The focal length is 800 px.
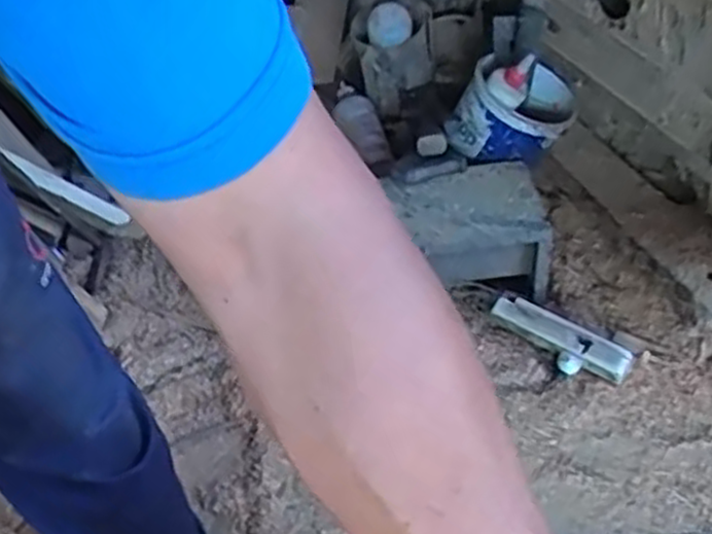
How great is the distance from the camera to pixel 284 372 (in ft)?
0.87

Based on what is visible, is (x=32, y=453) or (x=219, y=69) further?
(x=32, y=453)

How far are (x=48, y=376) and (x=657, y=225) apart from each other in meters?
0.97

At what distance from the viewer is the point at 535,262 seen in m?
1.27

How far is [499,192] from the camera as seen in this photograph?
4.266ft

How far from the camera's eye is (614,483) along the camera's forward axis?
41.54 inches

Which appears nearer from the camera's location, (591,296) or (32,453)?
(32,453)

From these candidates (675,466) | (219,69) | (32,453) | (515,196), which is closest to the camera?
(219,69)

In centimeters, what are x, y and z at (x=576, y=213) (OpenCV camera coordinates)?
(38.3, -9.3, 138.5)

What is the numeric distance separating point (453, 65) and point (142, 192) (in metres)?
1.57

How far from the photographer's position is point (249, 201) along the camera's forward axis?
0.24 metres

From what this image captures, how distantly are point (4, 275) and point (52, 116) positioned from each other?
382 mm

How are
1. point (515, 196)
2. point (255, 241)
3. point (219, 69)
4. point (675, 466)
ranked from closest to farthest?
point (219, 69)
point (255, 241)
point (675, 466)
point (515, 196)

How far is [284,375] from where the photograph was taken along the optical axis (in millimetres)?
266

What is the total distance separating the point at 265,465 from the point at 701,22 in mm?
838

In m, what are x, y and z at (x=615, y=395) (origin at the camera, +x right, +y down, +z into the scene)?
(0.383, 0.190, 1.174)

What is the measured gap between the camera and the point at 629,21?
127.3 centimetres

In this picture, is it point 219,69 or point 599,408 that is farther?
point 599,408

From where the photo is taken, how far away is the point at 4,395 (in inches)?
23.13

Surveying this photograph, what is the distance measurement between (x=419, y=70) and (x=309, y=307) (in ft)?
5.10

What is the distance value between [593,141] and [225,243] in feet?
4.40

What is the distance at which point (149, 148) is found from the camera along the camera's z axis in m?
0.22

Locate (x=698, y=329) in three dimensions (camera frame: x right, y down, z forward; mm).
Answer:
(494, 91, 1153)
